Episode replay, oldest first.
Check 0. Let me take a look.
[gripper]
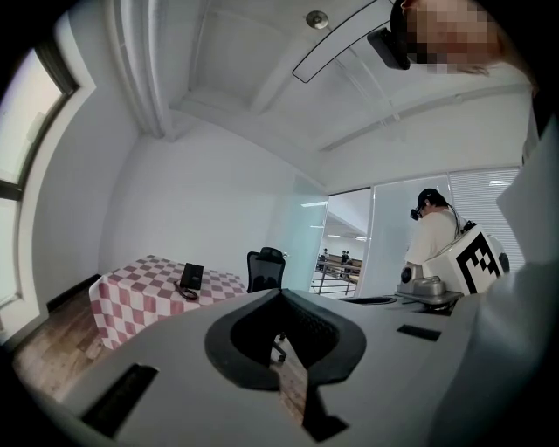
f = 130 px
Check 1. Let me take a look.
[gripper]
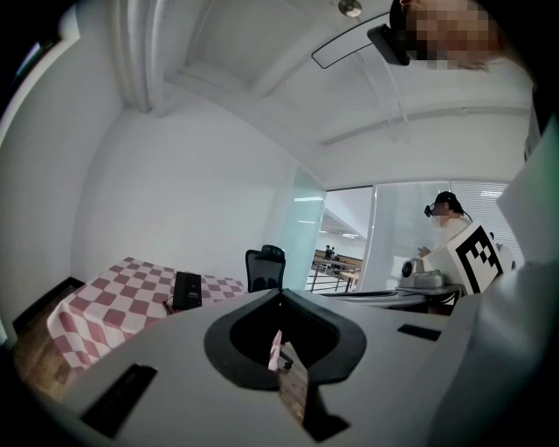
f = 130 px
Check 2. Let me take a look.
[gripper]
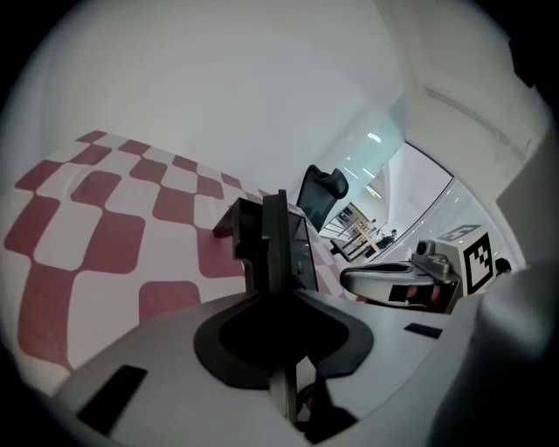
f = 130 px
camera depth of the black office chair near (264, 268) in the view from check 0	1.5 m
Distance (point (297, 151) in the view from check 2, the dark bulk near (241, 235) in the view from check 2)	1.1 m
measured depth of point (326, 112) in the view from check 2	0.8 m
